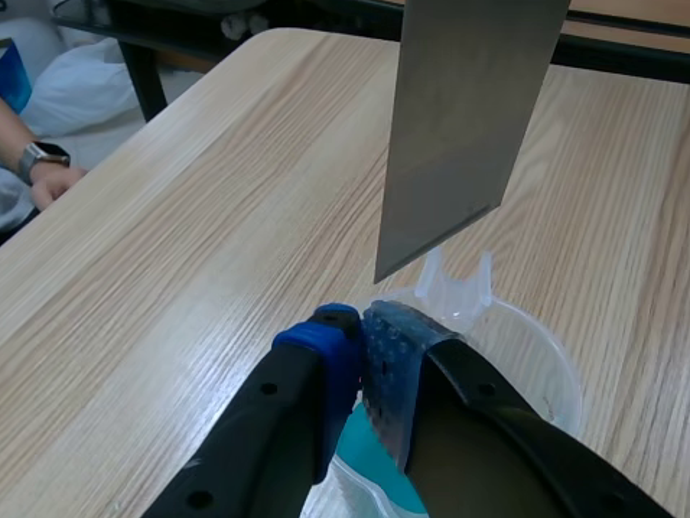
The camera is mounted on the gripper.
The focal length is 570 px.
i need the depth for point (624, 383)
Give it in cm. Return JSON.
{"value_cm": 28.8}
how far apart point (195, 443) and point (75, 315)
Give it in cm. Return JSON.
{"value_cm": 12.6}
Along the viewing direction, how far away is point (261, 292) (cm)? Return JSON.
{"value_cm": 34.6}
